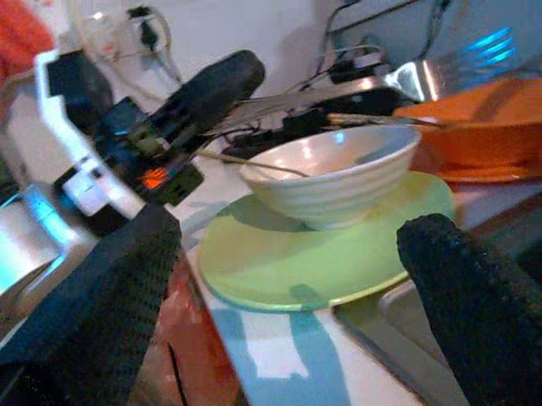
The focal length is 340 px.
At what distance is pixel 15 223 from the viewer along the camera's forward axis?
0.17 m

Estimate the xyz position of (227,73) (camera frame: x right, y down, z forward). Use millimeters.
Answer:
(-25, -72, 192)

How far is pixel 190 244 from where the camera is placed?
0.35 m

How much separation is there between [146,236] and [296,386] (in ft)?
0.40

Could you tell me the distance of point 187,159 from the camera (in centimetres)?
19.2

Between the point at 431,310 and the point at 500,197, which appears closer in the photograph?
the point at 431,310

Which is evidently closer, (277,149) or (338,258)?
(338,258)

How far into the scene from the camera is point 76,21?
25.03 inches

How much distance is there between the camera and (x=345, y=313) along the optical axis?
197 millimetres

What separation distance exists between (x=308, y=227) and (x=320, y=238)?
22 mm

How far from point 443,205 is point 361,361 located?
0.15 metres

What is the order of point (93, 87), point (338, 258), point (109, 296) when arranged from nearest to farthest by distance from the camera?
point (109, 296)
point (93, 87)
point (338, 258)

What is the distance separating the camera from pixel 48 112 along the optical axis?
173 millimetres

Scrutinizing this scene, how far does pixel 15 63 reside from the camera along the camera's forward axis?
580mm

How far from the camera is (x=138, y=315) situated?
73mm

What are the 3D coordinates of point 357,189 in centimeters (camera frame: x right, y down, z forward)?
(6.0, -0.7, 23.6)

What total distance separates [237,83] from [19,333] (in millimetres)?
165

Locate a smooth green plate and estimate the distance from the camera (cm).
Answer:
(313, 254), 25.9 cm
